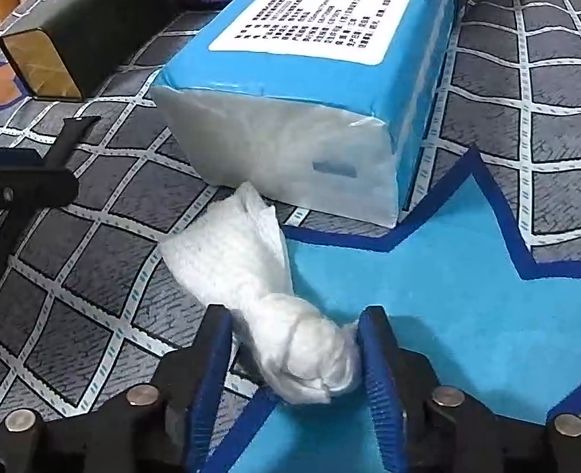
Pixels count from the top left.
**How far off is the blue tissue pack at [321, 70] from whoever took this picture, in inches?**
4.6

**Does the gap between the lens and the crumpled white tissue at [287, 325] exceed 2 inches?**
Yes.

**Assess if pixel [235, 329] is at a larger distance from the camera than pixel [449, 438].**
Yes.

**Is the gap between the camera and pixel [348, 149] smaller than 8 inches?**
Yes.

**How far is pixel [214, 108] from me, looking through this camera, in inches?**
5.2

**Is pixel [258, 78] or is pixel [100, 160] the farther one from the camera?**
pixel [100, 160]

**Estimate the distance from the camera to pixel [517, 279]. Give it in inches.**
4.8

